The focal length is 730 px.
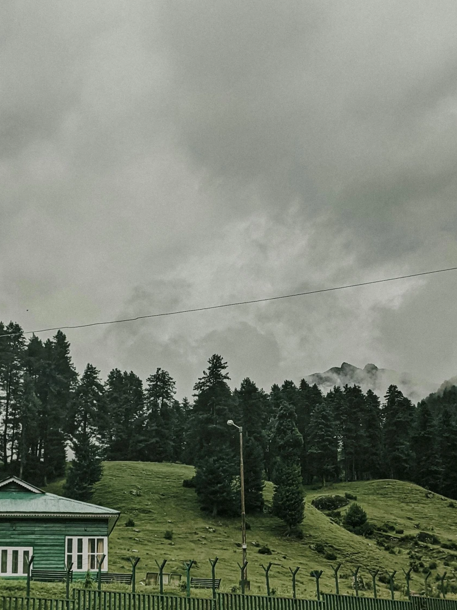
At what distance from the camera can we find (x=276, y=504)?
73.2 meters

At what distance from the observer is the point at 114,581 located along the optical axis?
34.3 metres

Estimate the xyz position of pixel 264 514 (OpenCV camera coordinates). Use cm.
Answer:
(392, 2285, 7589)

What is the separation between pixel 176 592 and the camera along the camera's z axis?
1304 inches

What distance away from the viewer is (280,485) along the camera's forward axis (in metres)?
75.1

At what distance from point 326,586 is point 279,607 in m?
27.1

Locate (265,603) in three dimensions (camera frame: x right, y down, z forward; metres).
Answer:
(1.25, 10.02, 23.03)

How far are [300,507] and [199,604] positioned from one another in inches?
2060

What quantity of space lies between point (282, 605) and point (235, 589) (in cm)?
1303

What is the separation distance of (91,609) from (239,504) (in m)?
58.4

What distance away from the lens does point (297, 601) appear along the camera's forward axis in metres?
23.8

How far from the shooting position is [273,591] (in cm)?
3882

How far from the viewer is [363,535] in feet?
251

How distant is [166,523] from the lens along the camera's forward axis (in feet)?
228

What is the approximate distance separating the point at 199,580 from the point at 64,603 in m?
17.4

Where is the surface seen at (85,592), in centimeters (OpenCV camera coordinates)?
(-379, 762, 1821)

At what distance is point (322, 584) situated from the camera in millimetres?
48288
